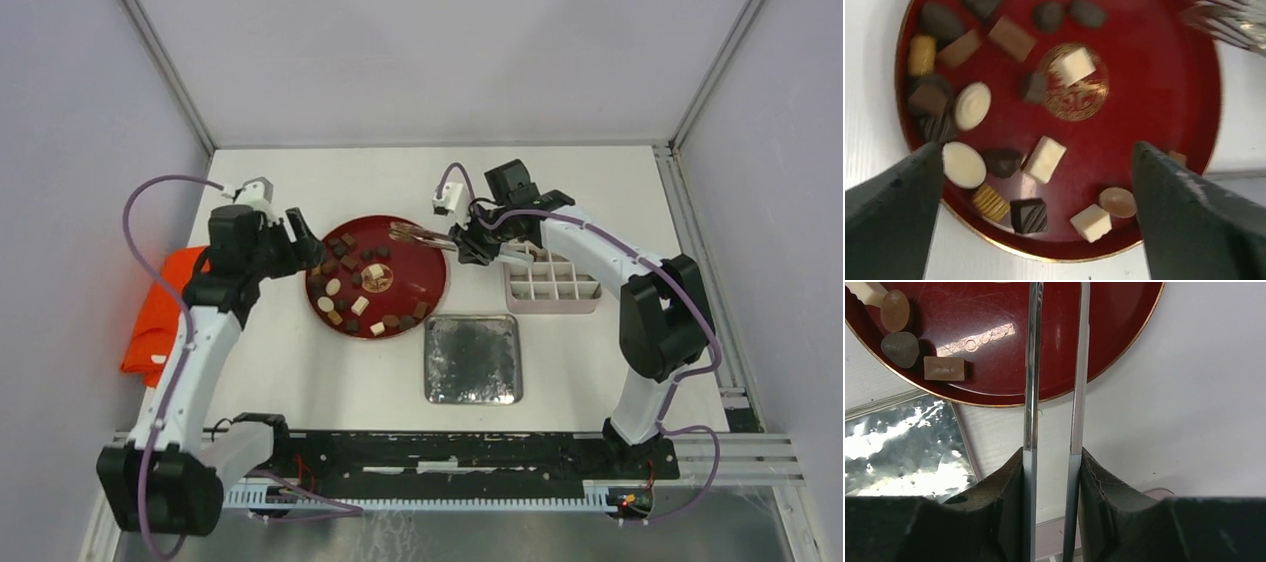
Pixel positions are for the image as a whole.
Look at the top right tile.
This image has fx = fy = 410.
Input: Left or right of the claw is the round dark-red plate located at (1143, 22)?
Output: right
